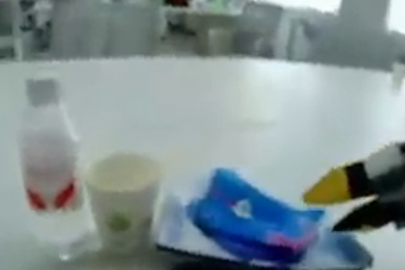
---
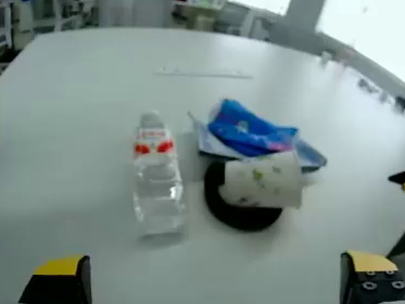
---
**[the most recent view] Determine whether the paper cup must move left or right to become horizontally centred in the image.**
left

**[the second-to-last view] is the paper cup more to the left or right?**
left

